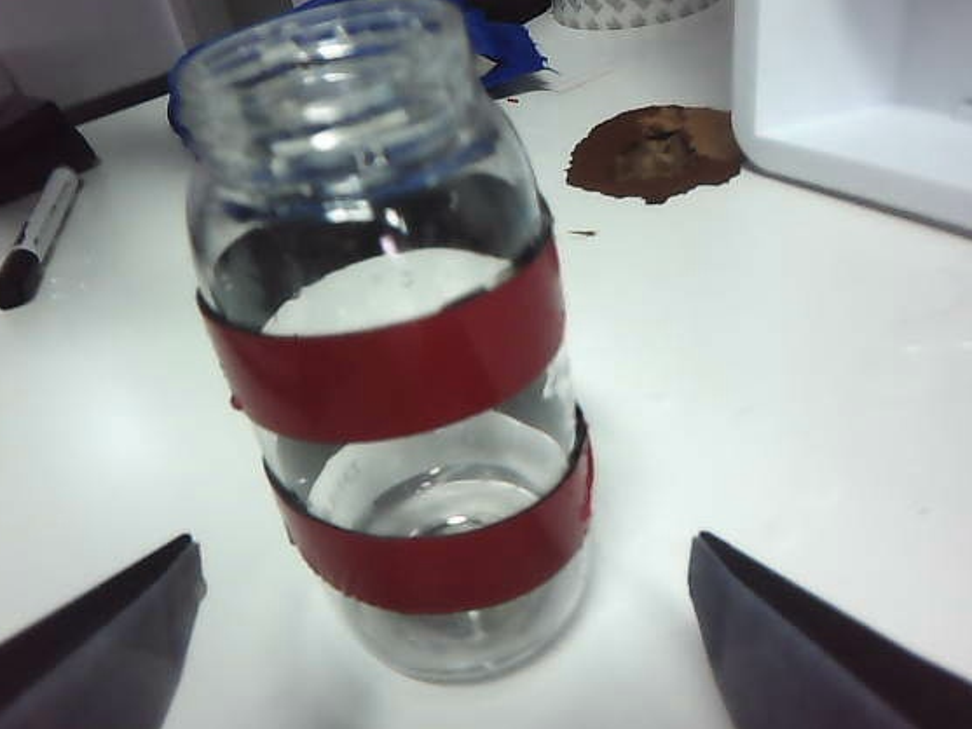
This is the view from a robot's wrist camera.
Query: Towing the bottle @ (374, 246) and the marker @ (13, 286) away from the lens together, is the marker @ (13, 286) the trailing one?
Result: no
Query: Which direction of camera yaw, left or right, would take the marker @ (13, 286) farther from the middle of the image?
Result: right
Query: With x increasing to the right across the image, is the x-coordinate of the marker @ (13, 286) greater than that of the bottle @ (374, 246)?
Result: no
